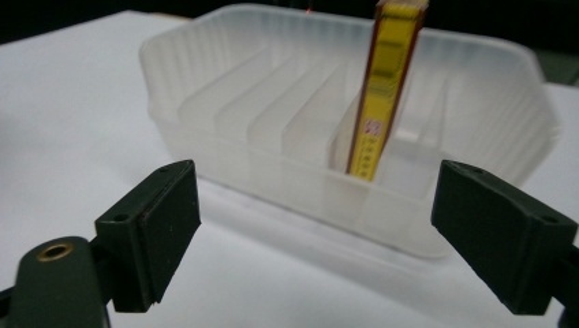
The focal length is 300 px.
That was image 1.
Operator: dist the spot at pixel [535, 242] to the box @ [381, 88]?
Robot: 0.121 m
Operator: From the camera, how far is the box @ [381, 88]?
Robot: 0.168 m
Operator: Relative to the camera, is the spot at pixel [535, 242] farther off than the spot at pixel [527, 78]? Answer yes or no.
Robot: No
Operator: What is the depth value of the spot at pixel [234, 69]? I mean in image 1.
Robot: 0.236 m
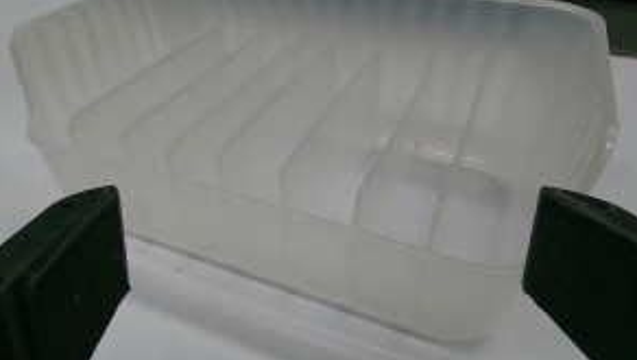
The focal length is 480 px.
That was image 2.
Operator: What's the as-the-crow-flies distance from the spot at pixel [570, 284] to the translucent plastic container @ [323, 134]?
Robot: 0.126 m
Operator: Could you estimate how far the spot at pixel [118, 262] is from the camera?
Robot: 0.087 m
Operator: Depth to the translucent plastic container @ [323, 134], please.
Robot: 0.202 m
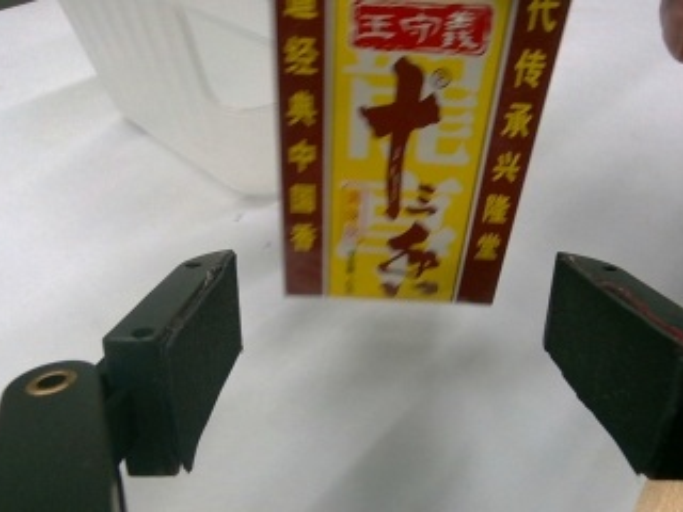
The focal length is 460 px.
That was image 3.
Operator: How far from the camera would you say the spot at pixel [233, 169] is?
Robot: 0.296 m
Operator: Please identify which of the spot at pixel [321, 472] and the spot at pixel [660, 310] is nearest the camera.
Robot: The spot at pixel [660, 310]
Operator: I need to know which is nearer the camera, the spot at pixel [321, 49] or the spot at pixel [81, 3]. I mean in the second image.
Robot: The spot at pixel [81, 3]
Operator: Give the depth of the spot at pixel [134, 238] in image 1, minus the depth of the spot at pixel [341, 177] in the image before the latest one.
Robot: -0.180 m
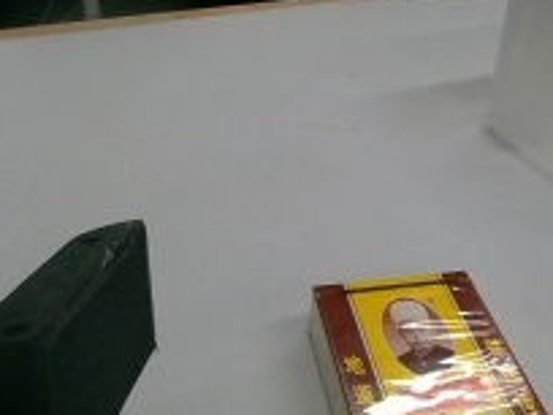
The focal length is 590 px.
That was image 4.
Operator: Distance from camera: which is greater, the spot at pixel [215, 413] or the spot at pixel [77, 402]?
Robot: The spot at pixel [215, 413]
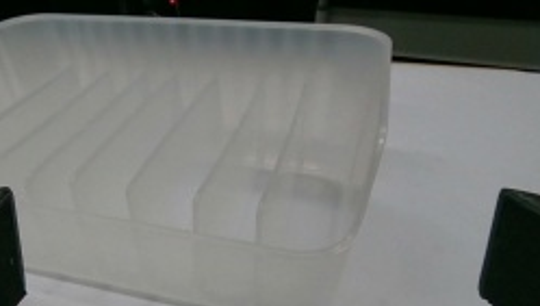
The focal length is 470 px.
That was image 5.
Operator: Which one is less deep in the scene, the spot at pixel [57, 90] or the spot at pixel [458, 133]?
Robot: The spot at pixel [57, 90]
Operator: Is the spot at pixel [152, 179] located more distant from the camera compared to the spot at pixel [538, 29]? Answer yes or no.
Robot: No
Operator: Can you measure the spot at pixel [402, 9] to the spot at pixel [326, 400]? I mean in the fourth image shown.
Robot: 0.389 m
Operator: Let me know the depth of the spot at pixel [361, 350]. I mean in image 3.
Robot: 0.252 m
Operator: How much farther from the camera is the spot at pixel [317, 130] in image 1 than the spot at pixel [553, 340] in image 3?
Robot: 0.108 m
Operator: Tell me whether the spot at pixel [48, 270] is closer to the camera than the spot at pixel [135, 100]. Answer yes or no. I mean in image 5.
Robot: Yes
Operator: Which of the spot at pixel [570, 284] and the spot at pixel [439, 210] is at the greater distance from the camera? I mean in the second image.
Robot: The spot at pixel [439, 210]
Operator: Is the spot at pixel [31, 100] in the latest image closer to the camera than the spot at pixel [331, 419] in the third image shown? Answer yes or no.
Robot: No
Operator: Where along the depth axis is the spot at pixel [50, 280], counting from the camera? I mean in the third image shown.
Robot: 0.217 m
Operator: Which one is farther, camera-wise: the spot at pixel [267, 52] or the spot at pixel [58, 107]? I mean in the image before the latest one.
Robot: The spot at pixel [267, 52]
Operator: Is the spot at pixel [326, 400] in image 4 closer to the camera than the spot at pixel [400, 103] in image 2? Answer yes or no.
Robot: Yes
